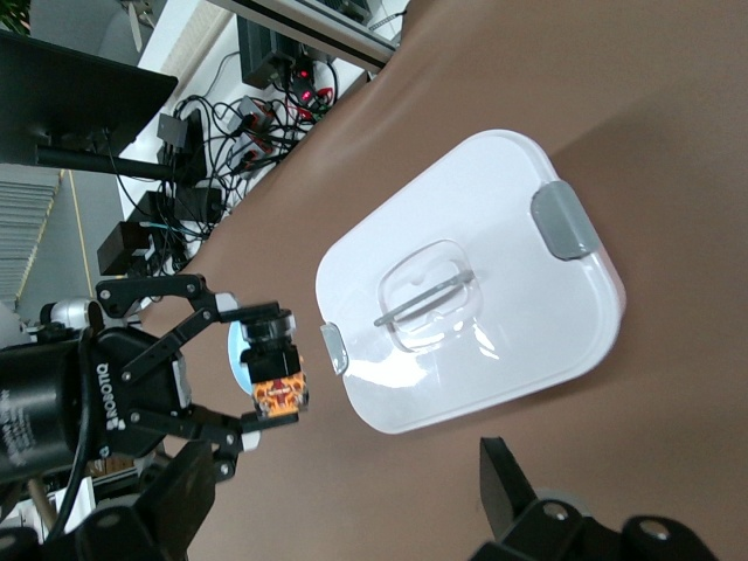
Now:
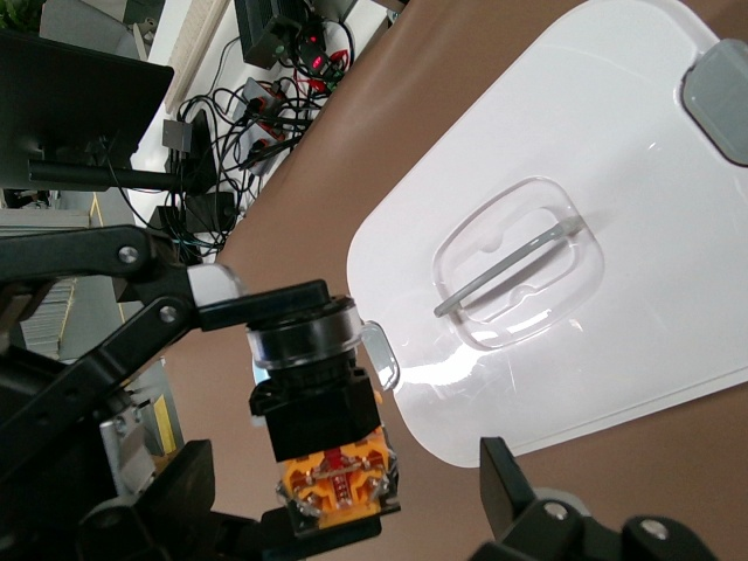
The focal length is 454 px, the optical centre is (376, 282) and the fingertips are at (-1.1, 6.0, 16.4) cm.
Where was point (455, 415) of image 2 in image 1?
[384, 396]
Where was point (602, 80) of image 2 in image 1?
[490, 186]
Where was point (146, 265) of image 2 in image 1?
[197, 293]
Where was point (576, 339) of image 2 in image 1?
[463, 352]
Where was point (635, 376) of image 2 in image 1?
[493, 378]
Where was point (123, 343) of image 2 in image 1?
[186, 326]
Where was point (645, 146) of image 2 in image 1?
[511, 235]
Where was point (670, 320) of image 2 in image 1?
[515, 345]
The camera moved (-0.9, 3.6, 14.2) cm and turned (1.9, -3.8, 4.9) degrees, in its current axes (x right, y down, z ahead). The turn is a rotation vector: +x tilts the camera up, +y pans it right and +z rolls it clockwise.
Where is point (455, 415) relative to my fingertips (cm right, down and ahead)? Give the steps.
Same point in image 1: (384, 396)
Lens distortion: small
With the camera's turn undone = (384, 396) rotated by (-1.9, 3.8, -4.9) degrees = (425, 410)
Shift in x = 425 − 455 = -30 px
Pixels from centre = 425 − 376 = 49 px
Depth = (focal length × move right − pixels from centre × move ahead) ÷ shift = (454 × (-0.9) − 49 × 14.2) ÷ (-30) = (-408.6 − 695.8) ÷ (-30) = -1104.4 ÷ (-30) = 36.8 cm
Right of the camera = (x − centre x) × depth ÷ focal length = (455 − 376) × 36.8 ÷ 454 = 6.4 cm
Down from the camera = (y − centre y) × depth ÷ focal length = (415 − 282) × 36.8 ÷ 454 = 10.8 cm
Offset = (right, down, depth) − fingertips = (6.4, 10.8, 36.8) − (-1.1, 6.0, 16.4) = (7.5, 4.8, 20.4) cm
Would the fingertips close on that exact spot? no
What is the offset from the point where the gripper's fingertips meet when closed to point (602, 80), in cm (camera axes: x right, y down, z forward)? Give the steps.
Same point in image 1: (490, 186)
Lens distortion: small
With the camera's turn undone = (490, 186) rotated by (-1.9, 3.8, -4.9) degrees = (514, 189)
Shift in y = 189 − 80 = 109 px
Pixels from centre = 189 − 282 = -93 px
Depth = (focal length × move down − pixels from centre × move ahead) ÷ shift = (454 × 3.6 − (-93) × 14.2) ÷ 109 = (1634.4 − (-1320.6)) ÷ 109 = 2955 ÷ 109 = 27.1 cm
Right of the camera ≈ 13.6 cm
Down from the camera ≈ -12.2 cm
Offset = (right, down, depth) − fingertips = (13.6, -12.2, 27.1) − (-1.1, 6.0, 16.4) = (14.7, -18.2, 10.7) cm
Would the fingertips close on that exact spot? no
